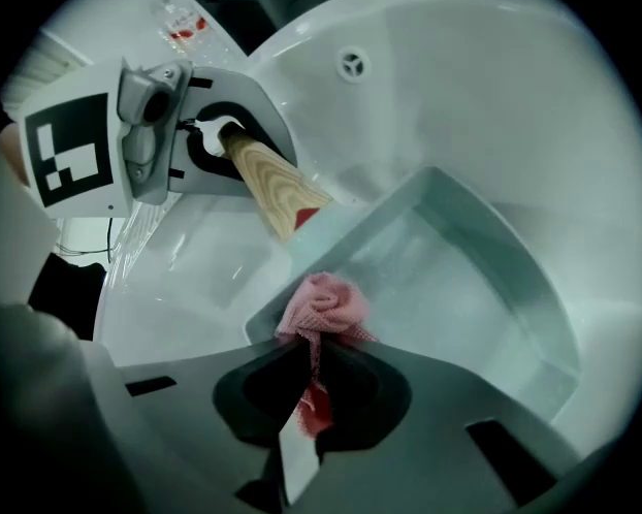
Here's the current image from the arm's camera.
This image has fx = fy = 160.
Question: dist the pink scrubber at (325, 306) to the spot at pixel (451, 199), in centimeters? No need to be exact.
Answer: 11 cm

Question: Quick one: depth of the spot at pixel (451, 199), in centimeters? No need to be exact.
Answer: 8 cm

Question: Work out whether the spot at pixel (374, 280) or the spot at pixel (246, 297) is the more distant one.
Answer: the spot at pixel (246, 297)

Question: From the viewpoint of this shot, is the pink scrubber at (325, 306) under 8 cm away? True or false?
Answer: false

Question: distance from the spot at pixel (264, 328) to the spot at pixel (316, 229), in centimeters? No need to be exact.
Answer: 8 cm

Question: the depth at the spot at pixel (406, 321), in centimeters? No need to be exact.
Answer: 9 cm

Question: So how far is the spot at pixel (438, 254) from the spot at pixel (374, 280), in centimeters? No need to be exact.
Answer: 5 cm

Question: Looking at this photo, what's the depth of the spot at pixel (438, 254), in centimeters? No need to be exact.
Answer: 9 cm

